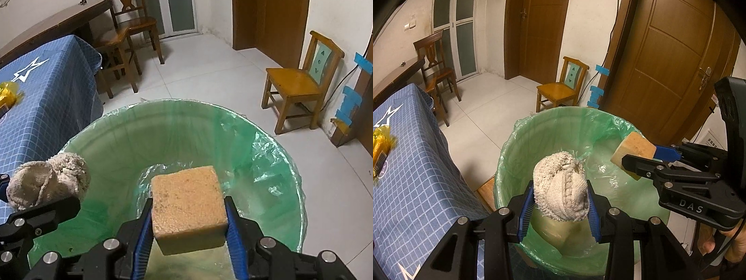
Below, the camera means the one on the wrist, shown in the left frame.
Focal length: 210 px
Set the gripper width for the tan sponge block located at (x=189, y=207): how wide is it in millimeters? 37 mm
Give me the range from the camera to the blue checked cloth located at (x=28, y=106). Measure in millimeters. 258 mm
